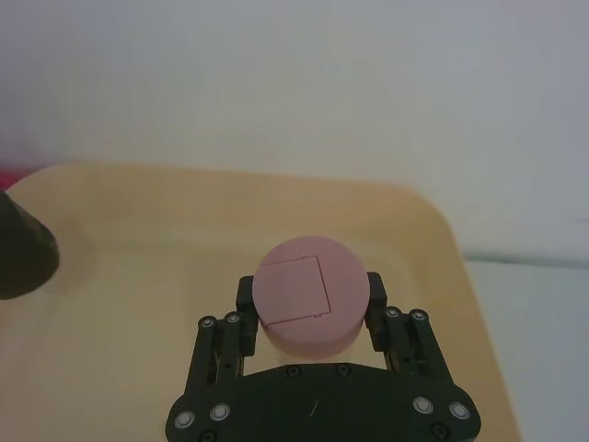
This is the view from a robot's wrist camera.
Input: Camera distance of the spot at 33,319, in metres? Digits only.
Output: 0.288
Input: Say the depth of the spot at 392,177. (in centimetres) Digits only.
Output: 32.2
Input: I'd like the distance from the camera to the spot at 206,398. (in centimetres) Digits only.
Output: 10.5
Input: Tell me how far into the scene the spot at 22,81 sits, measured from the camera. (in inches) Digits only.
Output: 10.6
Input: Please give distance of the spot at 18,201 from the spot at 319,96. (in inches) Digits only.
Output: 9.8
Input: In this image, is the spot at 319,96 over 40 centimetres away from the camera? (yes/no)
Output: no
